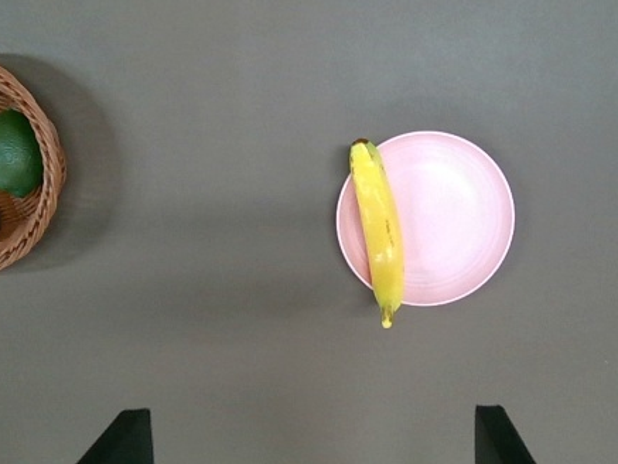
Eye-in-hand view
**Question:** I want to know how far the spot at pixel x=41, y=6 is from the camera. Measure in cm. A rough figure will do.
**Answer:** I'd estimate 62 cm.

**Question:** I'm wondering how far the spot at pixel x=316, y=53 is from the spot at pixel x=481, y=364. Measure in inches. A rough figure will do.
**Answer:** About 16 in, straight-line.

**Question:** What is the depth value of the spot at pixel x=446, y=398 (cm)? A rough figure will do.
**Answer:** That's 66 cm.

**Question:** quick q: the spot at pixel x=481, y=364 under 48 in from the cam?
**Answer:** yes

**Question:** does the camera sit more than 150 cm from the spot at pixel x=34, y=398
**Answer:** no

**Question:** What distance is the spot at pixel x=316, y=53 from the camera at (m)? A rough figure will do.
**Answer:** Roughly 0.60 m from the viewpoint.

